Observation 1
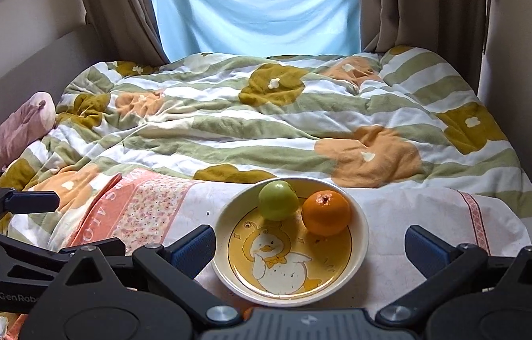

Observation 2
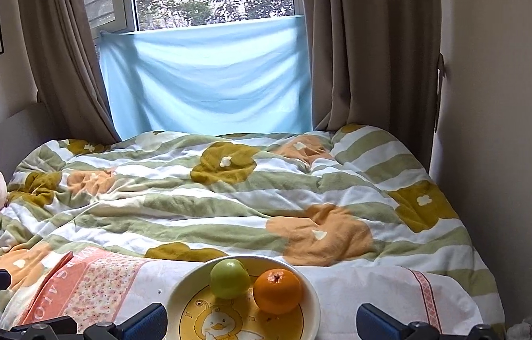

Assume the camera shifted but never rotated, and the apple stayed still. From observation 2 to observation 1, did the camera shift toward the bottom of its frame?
yes
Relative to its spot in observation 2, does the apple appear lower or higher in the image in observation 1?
higher
